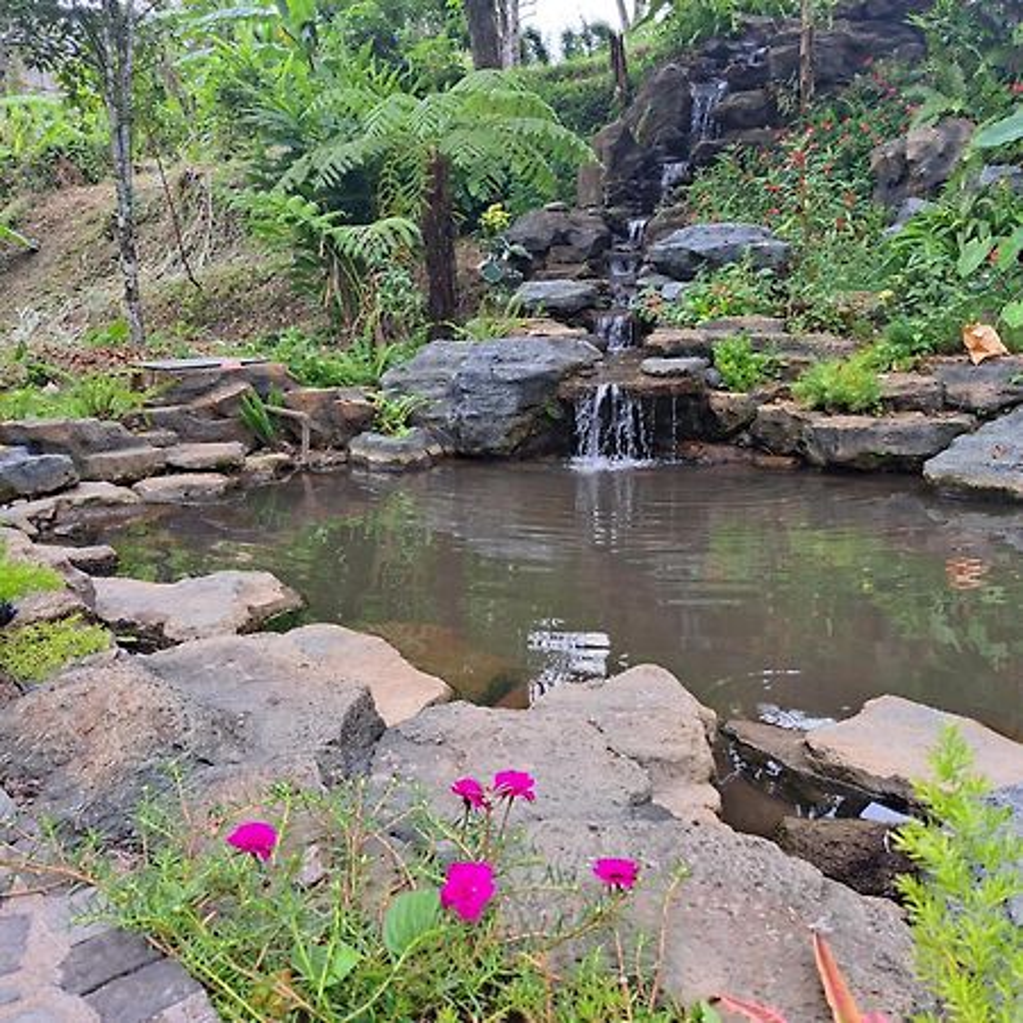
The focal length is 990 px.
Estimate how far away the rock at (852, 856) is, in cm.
269.1
